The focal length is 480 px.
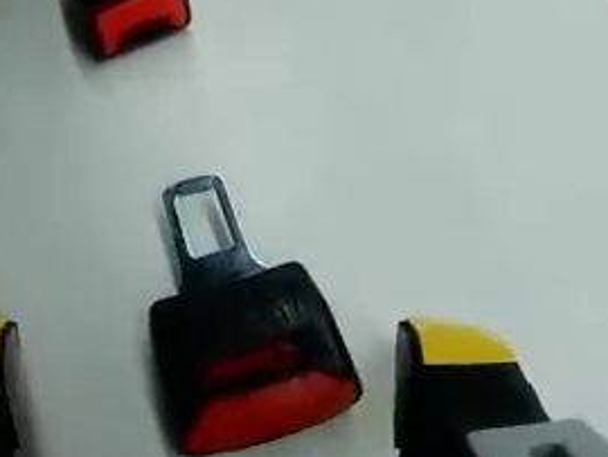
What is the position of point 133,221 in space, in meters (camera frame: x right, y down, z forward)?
(-0.057, -0.001, 0.155)

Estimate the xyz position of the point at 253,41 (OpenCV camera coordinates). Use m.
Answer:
(-0.022, -0.085, 0.204)

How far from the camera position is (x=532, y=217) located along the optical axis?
169mm

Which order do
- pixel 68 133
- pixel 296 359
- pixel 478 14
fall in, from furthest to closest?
1. pixel 478 14
2. pixel 68 133
3. pixel 296 359

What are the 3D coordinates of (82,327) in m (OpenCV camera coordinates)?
(-0.066, 0.034, 0.135)

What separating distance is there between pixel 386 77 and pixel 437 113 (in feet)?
0.09

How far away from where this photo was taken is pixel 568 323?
0.15 m

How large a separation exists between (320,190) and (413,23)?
0.11 metres

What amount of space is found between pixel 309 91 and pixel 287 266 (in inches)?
3.60

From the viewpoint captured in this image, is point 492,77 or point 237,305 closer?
point 237,305

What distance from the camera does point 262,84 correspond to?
0.19 meters

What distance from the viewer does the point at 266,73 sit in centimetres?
19.5

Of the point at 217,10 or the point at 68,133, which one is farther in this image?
the point at 217,10

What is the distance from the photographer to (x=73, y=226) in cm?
15.1

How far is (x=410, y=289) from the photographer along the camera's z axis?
152mm

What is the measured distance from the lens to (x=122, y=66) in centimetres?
19.0

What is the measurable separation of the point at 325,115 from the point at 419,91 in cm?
4.6

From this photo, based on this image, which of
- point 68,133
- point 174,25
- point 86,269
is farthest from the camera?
point 174,25

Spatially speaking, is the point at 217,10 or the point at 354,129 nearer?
the point at 354,129

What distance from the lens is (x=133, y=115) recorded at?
0.580 ft

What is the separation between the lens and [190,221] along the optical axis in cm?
15.5

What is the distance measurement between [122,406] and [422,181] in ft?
0.41
